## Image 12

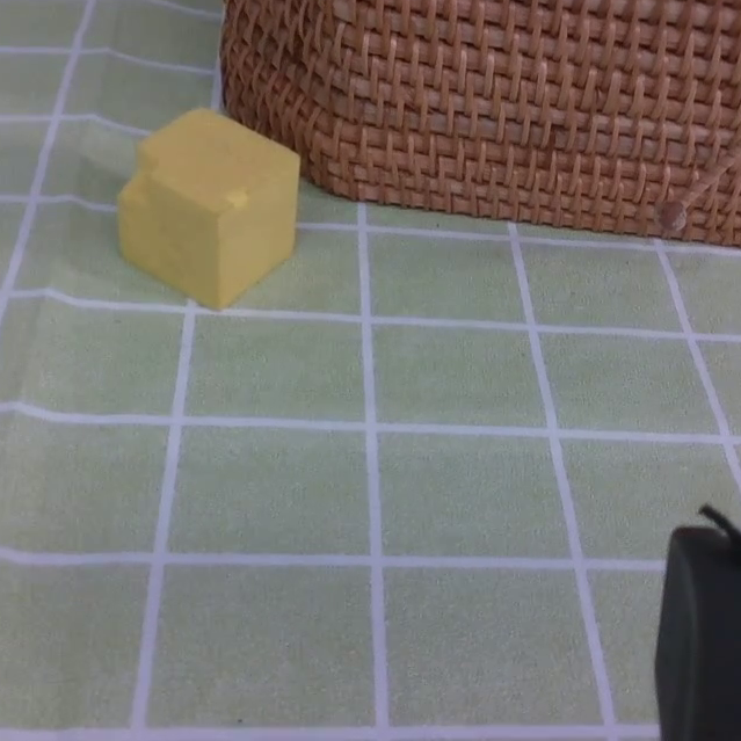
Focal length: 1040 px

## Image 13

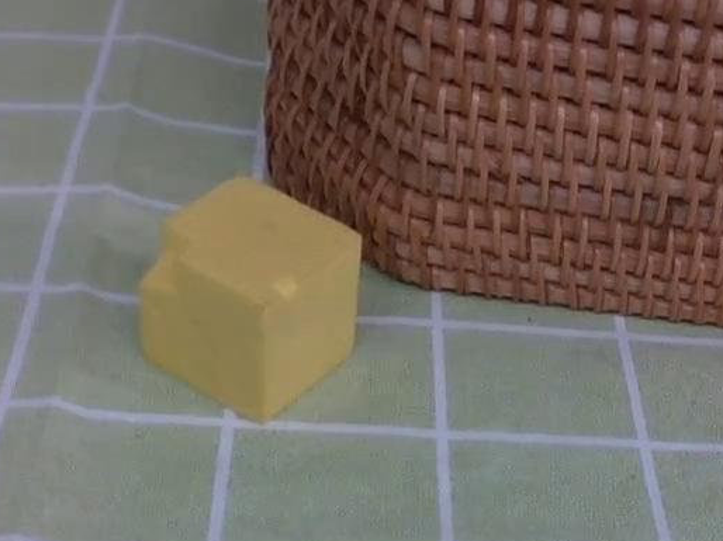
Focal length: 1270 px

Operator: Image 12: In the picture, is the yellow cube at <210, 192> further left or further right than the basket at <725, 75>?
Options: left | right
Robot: left
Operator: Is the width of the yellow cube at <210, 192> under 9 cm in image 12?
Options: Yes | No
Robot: Yes
